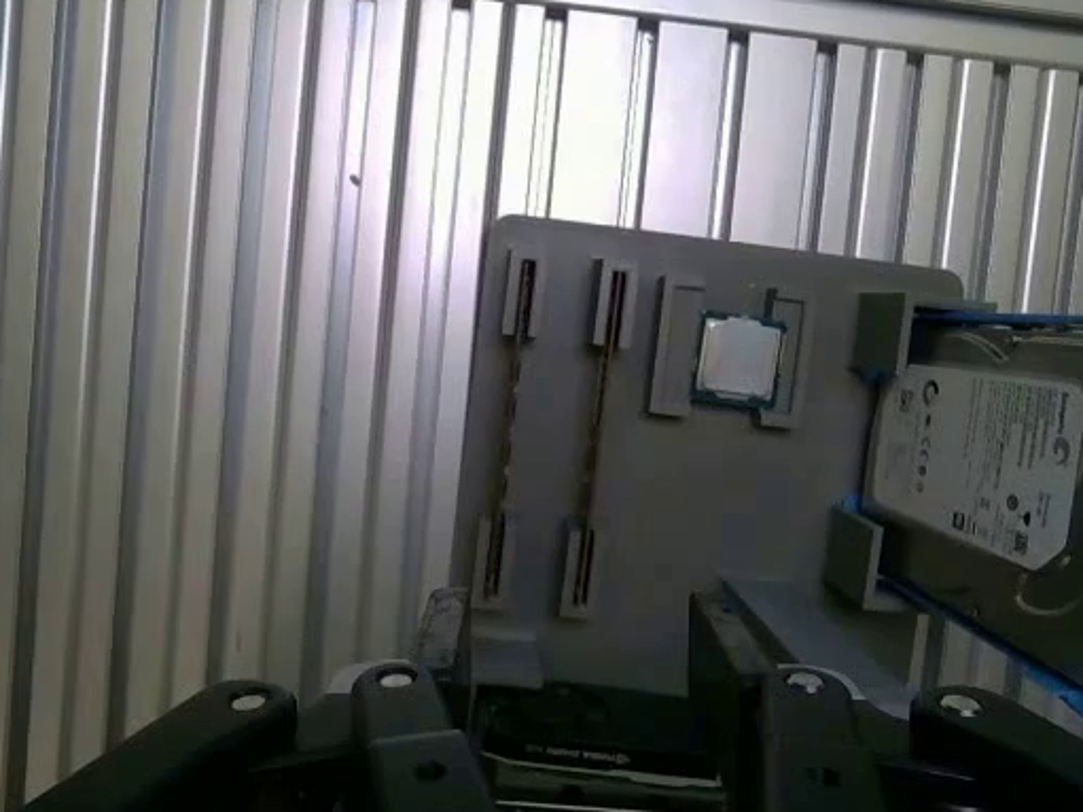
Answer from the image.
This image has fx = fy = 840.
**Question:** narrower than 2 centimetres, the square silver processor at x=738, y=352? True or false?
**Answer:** False.

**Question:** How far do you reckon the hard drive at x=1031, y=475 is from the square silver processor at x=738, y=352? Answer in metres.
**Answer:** Approx. 0.116 metres.

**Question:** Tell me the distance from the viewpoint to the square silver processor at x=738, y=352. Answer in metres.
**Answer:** Approx. 0.342 metres.

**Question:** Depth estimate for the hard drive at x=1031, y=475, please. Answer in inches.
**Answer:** Approx. 10.2 inches.

